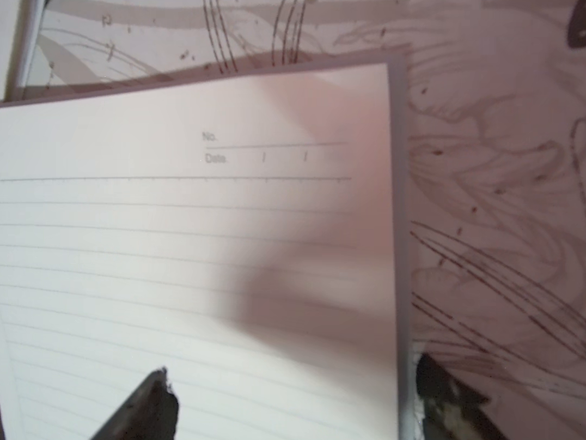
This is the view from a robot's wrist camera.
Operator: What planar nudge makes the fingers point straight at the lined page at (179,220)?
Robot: left by 1.5 inches, up by 1.1 inches
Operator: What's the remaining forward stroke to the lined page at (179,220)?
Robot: approximately 1.4 inches
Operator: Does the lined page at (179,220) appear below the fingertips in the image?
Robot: no
